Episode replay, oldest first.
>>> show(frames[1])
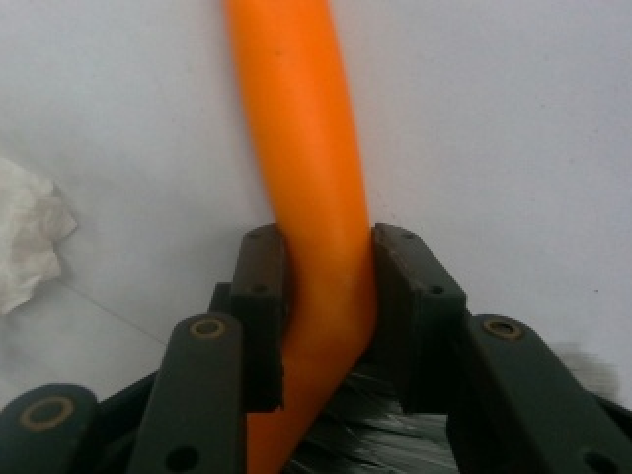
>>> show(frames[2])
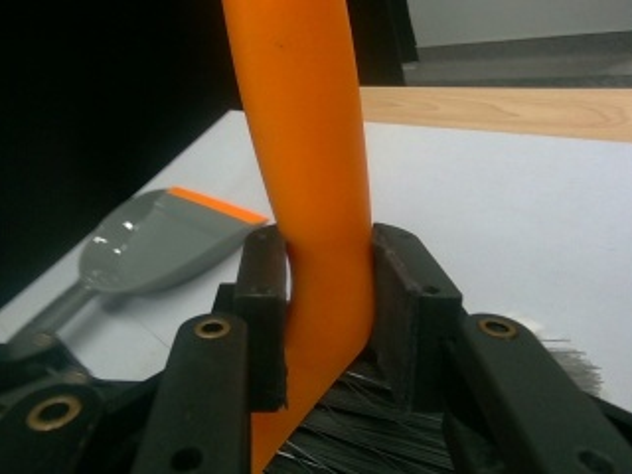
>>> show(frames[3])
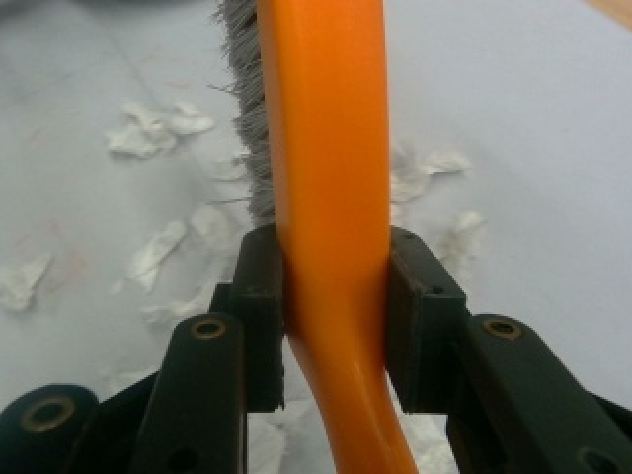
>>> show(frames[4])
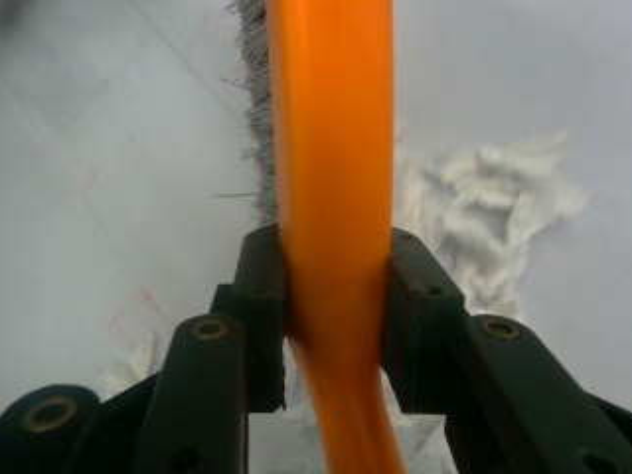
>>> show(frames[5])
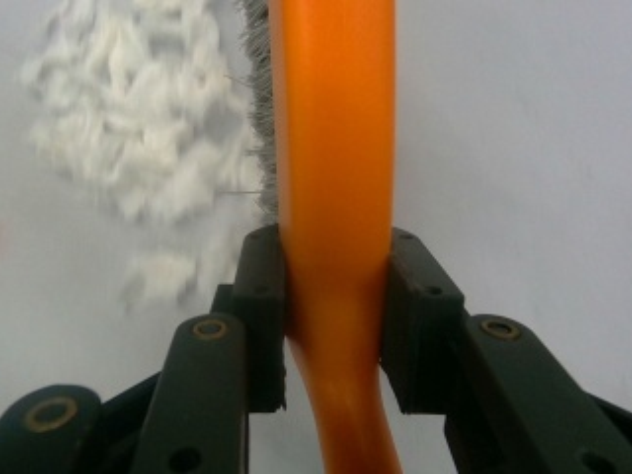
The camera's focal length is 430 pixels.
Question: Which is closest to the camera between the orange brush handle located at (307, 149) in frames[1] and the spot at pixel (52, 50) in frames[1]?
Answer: orange brush handle located at (307, 149) in frames[1]

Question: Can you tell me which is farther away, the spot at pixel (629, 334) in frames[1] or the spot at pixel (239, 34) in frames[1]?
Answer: spot at pixel (629, 334) in frames[1]

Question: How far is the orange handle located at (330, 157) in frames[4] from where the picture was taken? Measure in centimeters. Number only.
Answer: 8.2

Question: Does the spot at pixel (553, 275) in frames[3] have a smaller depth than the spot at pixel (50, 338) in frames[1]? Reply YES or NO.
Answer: NO

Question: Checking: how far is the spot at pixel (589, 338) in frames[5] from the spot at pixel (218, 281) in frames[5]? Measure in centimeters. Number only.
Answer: 15.1

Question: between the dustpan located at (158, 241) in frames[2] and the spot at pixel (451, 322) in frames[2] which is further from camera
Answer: dustpan located at (158, 241) in frames[2]

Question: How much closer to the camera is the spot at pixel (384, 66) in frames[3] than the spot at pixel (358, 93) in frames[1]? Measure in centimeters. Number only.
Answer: 2.7

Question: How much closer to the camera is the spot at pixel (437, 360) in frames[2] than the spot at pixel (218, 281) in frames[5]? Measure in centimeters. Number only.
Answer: 11.6

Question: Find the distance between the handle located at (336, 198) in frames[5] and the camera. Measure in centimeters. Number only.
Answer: 8.4

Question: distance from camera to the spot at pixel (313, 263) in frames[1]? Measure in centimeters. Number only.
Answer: 8.7

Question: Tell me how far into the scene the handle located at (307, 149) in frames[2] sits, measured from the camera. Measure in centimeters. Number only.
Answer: 8.4

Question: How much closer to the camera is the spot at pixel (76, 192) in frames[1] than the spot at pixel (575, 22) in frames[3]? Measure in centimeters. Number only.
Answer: 20.0

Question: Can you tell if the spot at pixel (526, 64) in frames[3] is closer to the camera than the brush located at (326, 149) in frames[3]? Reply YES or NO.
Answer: NO

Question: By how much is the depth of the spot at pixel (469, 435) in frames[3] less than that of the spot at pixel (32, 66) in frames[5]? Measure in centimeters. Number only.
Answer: 15.3

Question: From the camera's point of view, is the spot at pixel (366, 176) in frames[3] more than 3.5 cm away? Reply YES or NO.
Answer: YES

